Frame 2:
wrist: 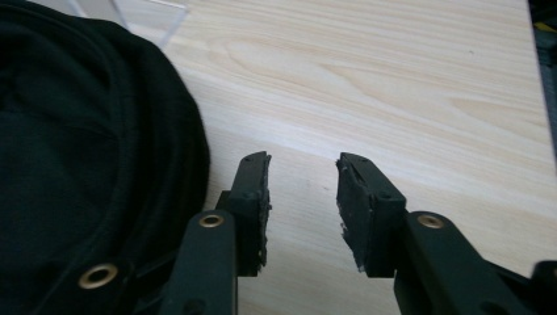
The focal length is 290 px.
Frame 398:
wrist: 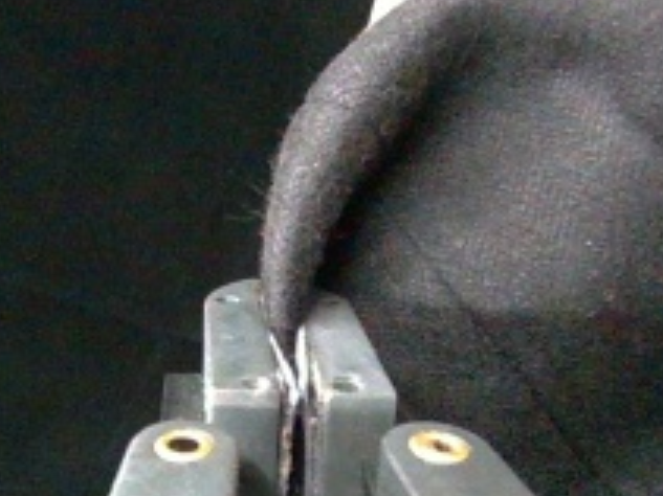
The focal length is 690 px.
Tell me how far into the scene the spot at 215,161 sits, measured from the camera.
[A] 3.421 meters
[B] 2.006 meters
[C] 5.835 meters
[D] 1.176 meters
D

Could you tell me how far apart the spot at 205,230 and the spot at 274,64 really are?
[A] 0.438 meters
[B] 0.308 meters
B

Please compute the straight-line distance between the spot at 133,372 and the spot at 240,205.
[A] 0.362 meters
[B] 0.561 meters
A

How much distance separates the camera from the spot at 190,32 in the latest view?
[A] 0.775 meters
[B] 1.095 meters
B

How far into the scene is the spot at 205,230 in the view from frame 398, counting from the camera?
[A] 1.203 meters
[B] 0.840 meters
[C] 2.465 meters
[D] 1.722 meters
A

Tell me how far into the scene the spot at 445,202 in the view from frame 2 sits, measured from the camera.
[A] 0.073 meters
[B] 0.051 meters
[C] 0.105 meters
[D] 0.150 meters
D

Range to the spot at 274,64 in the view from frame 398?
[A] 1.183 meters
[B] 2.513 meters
A

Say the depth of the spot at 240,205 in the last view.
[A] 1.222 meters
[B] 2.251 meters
A

